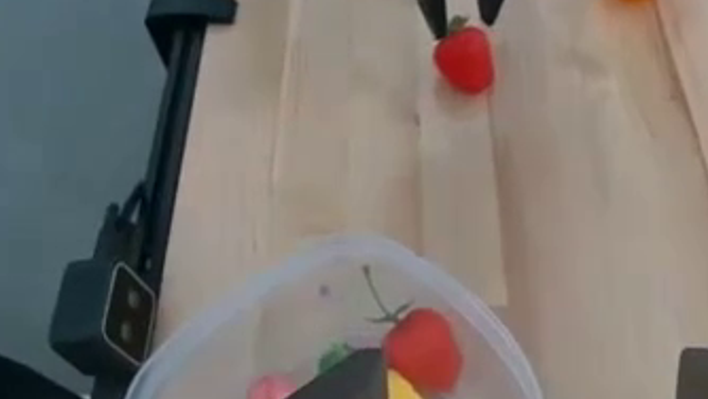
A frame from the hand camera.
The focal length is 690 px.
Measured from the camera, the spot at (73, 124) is 162.9 cm away.
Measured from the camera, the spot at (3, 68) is 174.6 cm away.
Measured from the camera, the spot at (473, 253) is 40.3 cm away.
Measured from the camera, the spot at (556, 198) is 41.9 cm away.
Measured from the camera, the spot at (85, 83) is 169.5 cm away.
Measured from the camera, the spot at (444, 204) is 42.5 cm away.
